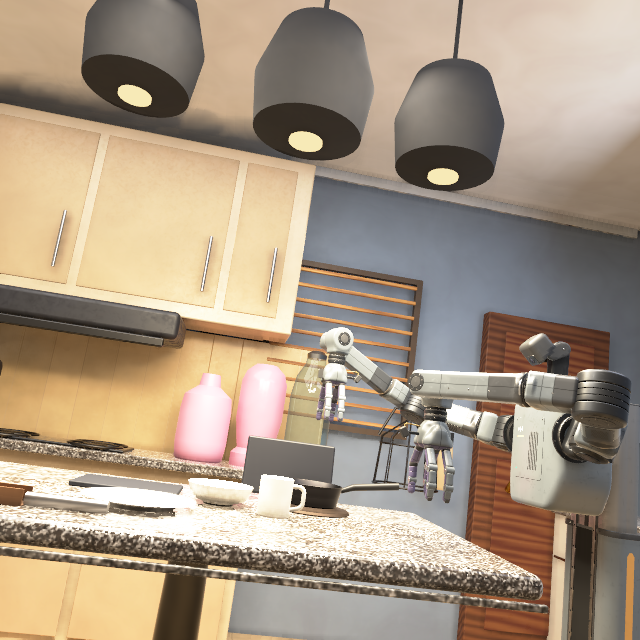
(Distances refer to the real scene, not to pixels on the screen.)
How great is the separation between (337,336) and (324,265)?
1.805m

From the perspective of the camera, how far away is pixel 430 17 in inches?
94.03

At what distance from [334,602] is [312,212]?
7.976 ft

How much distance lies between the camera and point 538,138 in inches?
124.56

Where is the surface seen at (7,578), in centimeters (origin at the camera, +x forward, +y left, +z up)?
(270.7, 147.7, -122.2)

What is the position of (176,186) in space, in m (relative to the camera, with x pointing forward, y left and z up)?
(3.287, 0.824, 0.766)

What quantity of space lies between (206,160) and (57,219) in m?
0.889

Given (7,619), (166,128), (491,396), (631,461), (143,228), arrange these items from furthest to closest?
(166,128) → (143,228) → (7,619) → (631,461) → (491,396)

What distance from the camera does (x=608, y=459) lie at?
56.50 inches

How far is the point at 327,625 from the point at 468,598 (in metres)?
2.601

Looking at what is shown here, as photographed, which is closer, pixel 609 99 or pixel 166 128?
pixel 609 99

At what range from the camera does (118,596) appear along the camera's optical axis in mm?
2764

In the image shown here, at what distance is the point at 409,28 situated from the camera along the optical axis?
246.8 cm

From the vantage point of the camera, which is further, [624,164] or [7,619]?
[624,164]

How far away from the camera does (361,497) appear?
3.533 meters

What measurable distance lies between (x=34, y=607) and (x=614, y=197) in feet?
13.234

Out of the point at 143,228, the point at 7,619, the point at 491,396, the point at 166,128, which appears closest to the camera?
the point at 491,396

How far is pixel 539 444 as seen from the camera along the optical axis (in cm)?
162.9

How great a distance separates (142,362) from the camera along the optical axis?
3.407 metres

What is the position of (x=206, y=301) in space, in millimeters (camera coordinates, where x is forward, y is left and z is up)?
(3199, 634, 103)

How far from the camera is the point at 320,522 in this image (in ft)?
4.797

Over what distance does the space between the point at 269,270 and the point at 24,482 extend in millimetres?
2023

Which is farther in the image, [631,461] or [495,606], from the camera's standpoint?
[631,461]
